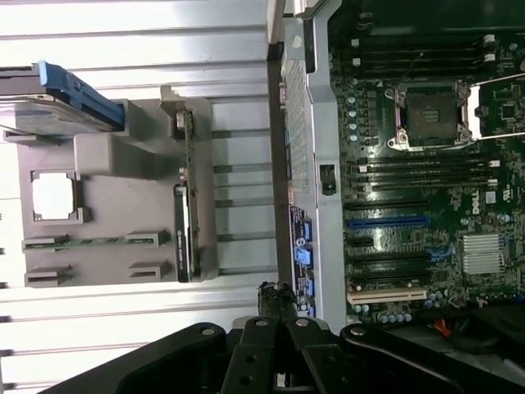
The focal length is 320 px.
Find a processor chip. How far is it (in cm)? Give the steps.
Location: (431, 112)
Edge pixels: (407, 117), (457, 116)
Size in pixels = √((457 - 407)² + (117 - 116)²) = 50 px
True size ≈ 5.7 cm
Depth = focal length × true size / size in pixels = 320 × 5.7 / 50 = 36.5 cm
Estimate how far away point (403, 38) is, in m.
0.35
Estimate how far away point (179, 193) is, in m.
0.30
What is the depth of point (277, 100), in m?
0.35
